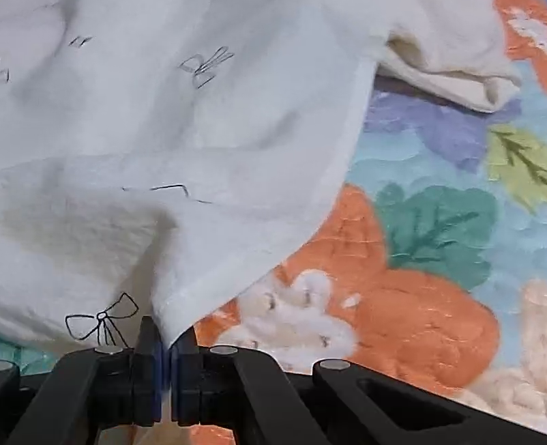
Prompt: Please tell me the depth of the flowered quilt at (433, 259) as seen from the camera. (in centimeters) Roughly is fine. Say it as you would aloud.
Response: twenty-four centimetres

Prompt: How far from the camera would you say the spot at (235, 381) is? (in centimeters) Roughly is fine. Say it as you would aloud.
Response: ten centimetres

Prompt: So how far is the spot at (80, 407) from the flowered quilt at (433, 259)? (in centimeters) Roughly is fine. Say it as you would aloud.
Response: twenty centimetres

